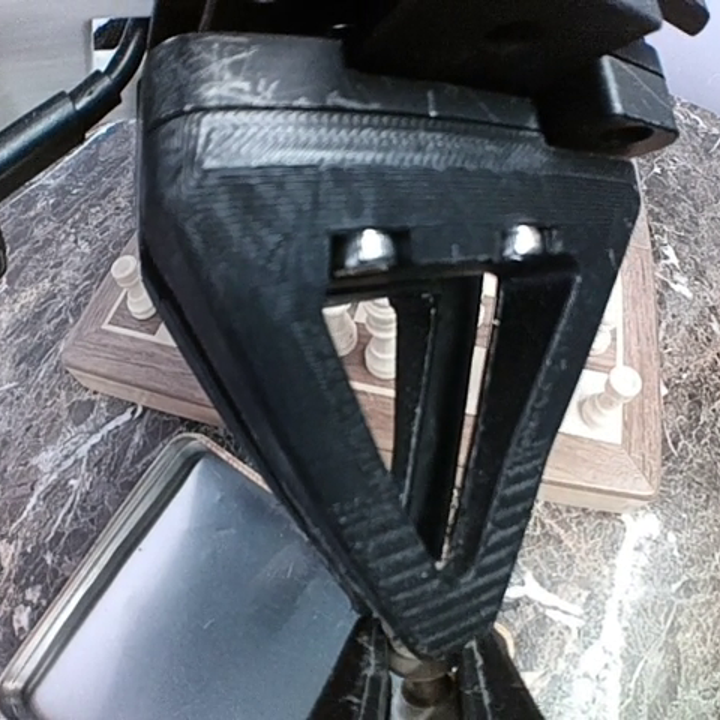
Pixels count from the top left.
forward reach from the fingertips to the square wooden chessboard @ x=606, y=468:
4.0in
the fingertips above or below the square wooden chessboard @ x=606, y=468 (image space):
below
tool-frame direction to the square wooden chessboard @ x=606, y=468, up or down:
down
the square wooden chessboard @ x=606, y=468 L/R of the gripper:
right
